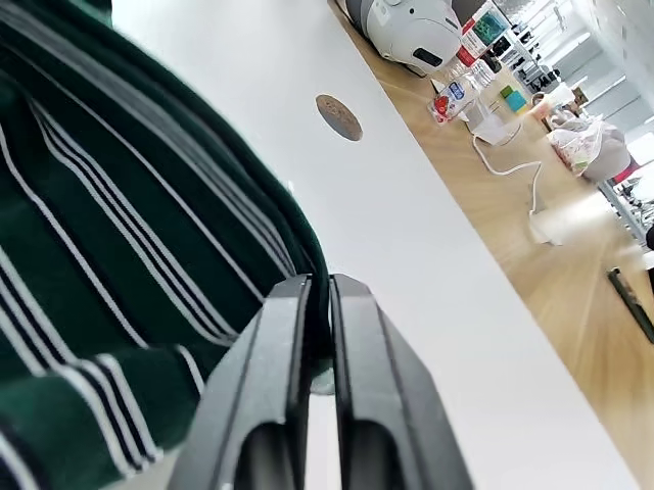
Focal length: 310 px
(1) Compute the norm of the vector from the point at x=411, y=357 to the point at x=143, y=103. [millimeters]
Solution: 99
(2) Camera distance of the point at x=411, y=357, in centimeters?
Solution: 6.0
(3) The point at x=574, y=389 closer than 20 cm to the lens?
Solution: no
